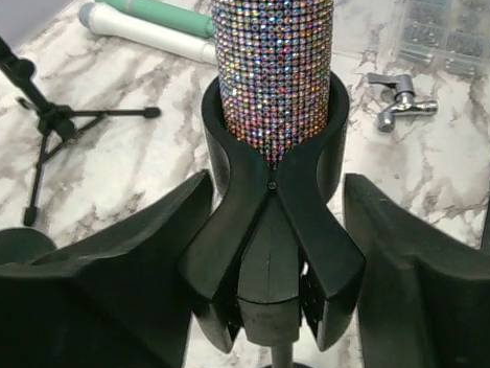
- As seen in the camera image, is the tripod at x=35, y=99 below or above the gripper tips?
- In the camera image, the tripod at x=35, y=99 is above the gripper tips.
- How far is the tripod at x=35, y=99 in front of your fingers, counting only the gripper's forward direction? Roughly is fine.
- Around 0.23m to go.
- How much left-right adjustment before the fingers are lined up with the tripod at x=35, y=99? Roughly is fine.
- It comes to 0.28m left.
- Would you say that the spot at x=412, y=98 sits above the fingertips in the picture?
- Yes.
